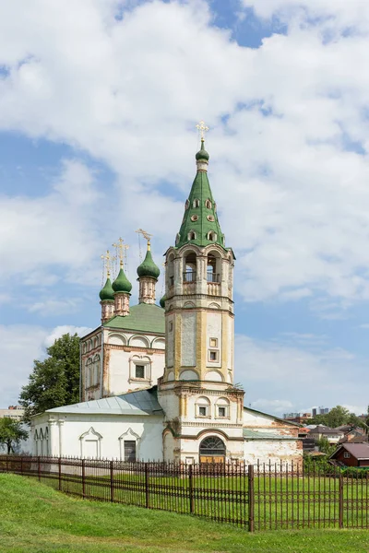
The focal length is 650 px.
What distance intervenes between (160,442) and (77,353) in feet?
66.6

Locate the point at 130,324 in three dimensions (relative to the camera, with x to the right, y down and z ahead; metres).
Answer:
(-3.73, 3.35, 44.81)

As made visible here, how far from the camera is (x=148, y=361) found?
44.8 meters

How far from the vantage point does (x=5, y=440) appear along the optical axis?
2143 inches

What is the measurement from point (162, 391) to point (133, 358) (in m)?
9.47

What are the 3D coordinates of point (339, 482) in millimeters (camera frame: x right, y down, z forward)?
(3300, 4378, 13750)

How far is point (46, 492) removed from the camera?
1884 cm

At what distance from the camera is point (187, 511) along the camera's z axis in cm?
1521

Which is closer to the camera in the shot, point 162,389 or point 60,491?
point 60,491

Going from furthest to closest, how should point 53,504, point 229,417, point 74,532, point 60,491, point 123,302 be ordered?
1. point 123,302
2. point 229,417
3. point 60,491
4. point 53,504
5. point 74,532

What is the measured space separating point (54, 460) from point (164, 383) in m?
10.8

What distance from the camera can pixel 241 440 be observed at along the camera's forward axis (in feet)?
111

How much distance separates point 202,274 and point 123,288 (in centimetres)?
1475

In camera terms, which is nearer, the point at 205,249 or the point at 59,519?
the point at 59,519

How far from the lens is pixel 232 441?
3350 cm

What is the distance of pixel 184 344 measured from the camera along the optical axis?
34219mm

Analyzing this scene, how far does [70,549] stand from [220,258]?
2564cm

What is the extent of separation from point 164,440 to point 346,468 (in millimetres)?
9377

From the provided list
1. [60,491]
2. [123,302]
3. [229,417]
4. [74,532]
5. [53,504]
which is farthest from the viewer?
[123,302]

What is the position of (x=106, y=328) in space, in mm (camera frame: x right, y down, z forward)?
(-5247, 3508, 43594)

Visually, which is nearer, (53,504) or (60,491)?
(53,504)

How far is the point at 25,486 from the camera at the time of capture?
1969cm

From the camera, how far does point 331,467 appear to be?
17.3 m
